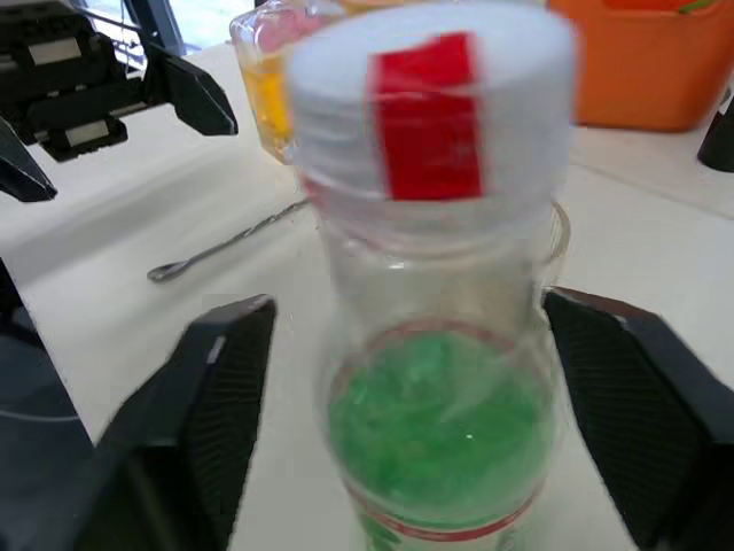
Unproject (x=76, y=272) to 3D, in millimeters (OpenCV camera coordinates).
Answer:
(-212, -1, 328)

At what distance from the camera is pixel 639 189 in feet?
1.137

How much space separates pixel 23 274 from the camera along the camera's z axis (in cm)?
33.1

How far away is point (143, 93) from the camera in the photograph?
0.750ft

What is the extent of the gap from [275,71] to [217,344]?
0.356 meters

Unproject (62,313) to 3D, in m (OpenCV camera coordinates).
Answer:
(-0.201, 0.027, 0.297)

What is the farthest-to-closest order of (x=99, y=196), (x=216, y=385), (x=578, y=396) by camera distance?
(x=99, y=196) > (x=578, y=396) > (x=216, y=385)

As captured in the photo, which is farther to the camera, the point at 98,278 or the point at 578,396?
the point at 98,278

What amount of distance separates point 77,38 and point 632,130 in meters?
0.432

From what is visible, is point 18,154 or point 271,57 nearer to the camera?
point 18,154

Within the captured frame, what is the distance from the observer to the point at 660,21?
0.335m

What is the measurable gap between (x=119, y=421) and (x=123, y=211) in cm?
37.1

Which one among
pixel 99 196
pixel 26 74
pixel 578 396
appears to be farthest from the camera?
pixel 99 196

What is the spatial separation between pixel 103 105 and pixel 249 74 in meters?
0.189

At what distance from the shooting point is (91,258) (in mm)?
338

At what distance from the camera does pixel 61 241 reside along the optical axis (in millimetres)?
357

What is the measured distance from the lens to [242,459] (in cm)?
7.8

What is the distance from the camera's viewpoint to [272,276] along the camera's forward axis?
12.18 inches

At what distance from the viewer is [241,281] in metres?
0.308

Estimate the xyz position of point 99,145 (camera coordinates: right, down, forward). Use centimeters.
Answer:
(-13.3, -6.4, 22.2)

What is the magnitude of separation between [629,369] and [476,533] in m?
0.061

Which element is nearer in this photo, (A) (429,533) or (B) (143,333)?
(A) (429,533)

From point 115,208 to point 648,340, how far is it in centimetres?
41.6
